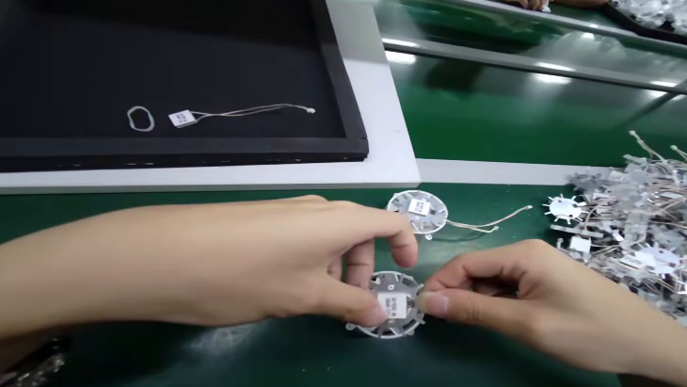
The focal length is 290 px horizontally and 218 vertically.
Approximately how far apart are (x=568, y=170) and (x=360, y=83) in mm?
281

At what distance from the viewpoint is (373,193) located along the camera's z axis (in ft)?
0.930

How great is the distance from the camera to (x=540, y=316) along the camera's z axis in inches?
4.67

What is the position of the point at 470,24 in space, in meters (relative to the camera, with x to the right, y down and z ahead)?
(0.285, -0.505, 0.609)

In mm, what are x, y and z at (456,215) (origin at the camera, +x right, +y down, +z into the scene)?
(109, 28, 268)

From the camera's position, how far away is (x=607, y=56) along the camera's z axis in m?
0.881

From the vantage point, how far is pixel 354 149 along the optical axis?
0.252 m

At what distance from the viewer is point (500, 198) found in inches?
11.13

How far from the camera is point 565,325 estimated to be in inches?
4.44

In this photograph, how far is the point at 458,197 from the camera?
0.283 meters

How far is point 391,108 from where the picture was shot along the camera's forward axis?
1.033 feet

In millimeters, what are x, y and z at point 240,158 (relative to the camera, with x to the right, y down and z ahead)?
(-79, -36, 249)

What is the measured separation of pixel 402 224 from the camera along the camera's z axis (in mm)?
151
